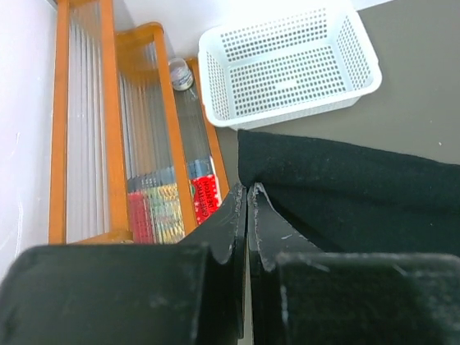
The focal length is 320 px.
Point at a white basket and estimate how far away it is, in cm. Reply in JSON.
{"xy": [299, 65], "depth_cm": 77.0}
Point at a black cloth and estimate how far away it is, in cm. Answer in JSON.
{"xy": [355, 199], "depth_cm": 15.7}
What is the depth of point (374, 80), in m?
0.605
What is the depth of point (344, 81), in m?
0.723
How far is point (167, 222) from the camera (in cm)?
61.5
